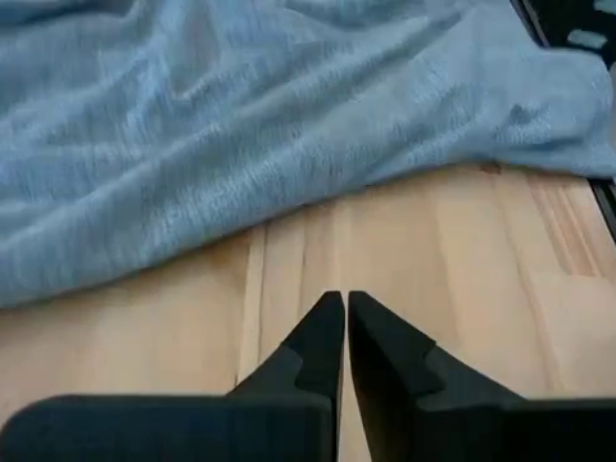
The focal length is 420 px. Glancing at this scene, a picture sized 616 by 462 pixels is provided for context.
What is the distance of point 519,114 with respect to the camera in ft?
0.76

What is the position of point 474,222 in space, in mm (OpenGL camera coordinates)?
(85, 4, -212)

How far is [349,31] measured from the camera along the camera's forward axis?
0.25m

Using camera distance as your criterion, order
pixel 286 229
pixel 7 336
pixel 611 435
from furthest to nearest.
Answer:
pixel 286 229, pixel 7 336, pixel 611 435

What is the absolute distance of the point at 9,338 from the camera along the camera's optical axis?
0.459 ft

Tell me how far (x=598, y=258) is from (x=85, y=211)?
0.25 m

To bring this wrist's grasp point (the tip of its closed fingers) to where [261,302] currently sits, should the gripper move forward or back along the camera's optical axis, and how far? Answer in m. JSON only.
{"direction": "forward", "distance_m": 0.056}

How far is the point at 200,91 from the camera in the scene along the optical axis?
203 mm

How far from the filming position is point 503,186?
9.13 inches

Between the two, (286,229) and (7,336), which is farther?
(286,229)

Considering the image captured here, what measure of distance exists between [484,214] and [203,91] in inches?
6.14

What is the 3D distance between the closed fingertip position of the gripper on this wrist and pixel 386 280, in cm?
7.8

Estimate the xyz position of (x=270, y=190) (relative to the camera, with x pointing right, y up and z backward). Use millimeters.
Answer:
(-17, 18, -183)

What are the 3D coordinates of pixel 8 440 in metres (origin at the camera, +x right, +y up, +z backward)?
(-0.026, -0.018, -0.036)

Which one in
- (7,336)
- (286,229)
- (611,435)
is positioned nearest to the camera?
(611,435)

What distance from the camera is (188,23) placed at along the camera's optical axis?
221mm

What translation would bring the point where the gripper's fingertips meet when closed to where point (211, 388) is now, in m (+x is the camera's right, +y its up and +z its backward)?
(-0.044, -0.035, -0.035)

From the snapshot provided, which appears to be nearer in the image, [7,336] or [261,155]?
[7,336]

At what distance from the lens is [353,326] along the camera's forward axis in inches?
3.52

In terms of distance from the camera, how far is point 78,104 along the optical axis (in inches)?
7.58

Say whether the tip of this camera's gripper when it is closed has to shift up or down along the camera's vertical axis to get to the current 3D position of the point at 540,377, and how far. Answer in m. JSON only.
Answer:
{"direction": "down", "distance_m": 0.042}

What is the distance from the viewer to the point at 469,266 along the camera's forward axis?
197 millimetres

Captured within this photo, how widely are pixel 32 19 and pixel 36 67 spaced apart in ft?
0.11

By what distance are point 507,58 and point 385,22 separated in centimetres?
7.9

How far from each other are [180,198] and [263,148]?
4.6cm

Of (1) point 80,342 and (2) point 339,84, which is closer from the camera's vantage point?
(1) point 80,342

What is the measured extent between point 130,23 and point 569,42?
0.50m
